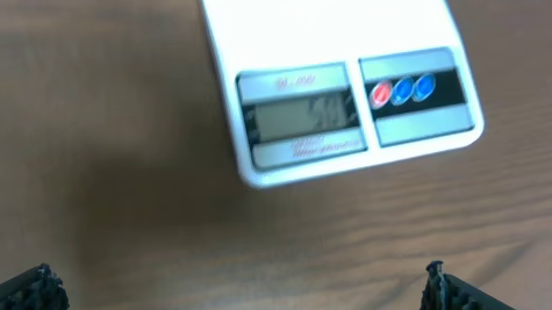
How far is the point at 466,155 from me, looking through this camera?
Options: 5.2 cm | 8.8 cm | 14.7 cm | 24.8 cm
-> 24.8 cm
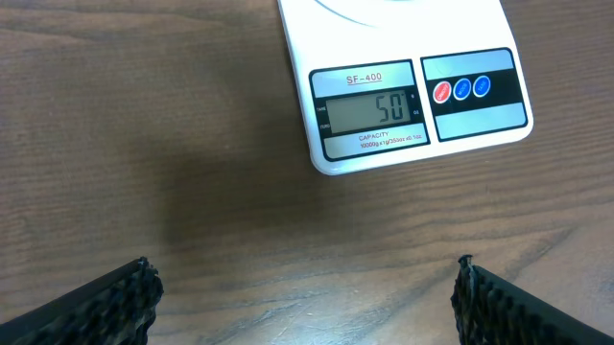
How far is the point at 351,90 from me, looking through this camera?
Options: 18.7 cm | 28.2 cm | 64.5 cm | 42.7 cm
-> 18.7 cm
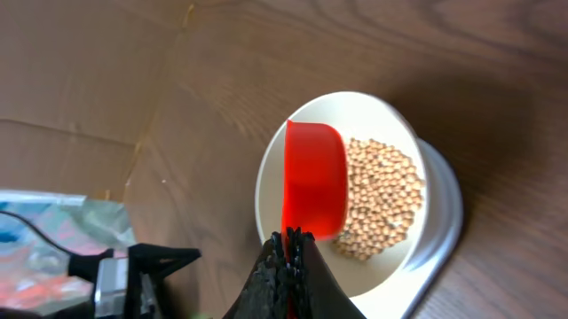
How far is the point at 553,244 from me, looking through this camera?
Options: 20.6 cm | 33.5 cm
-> 20.6 cm
